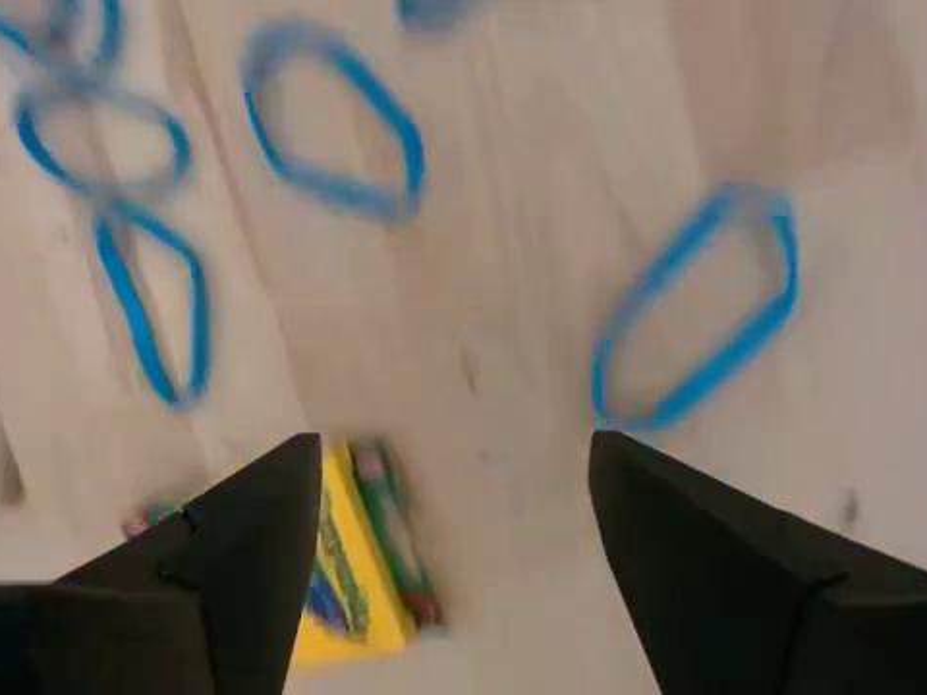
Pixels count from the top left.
up-down alignment to the crayon box at (352,560), tool frame = 8.6 centimetres down
hand lateral shift for the crayon box at (352,560) = 2.5 centimetres to the left
the crayon box at (352,560) ahead of fingertips along the tool axis = 7.7 centimetres
